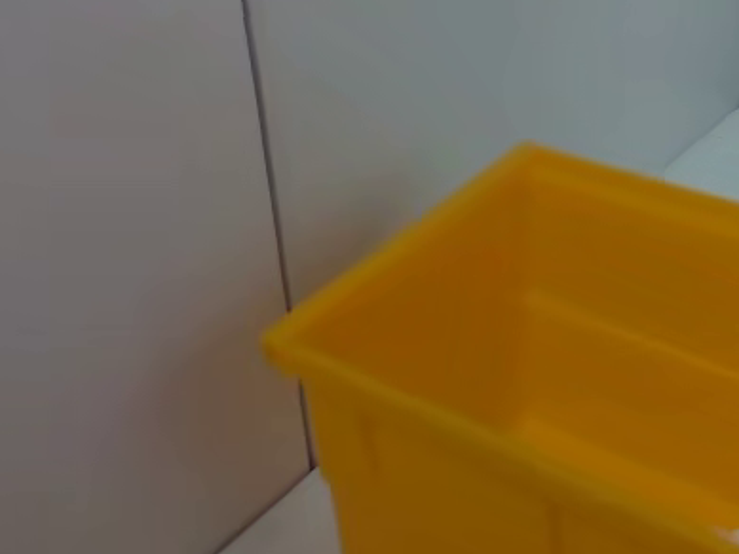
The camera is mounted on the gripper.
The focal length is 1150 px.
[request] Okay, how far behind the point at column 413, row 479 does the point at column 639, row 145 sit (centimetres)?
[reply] Approximately 26.9 cm
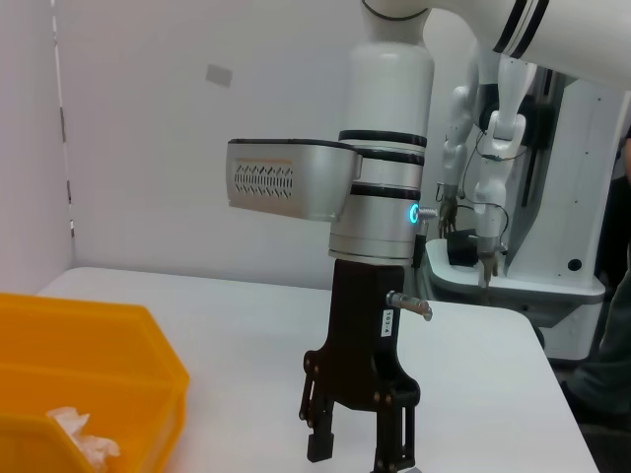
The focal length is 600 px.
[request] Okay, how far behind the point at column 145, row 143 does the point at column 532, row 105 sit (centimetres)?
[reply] Approximately 108.2 cm
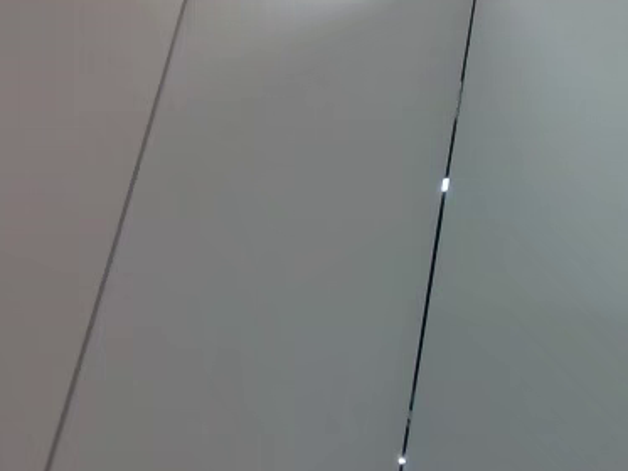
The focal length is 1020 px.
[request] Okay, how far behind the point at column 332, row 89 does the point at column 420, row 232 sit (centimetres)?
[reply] Approximately 13.9 cm
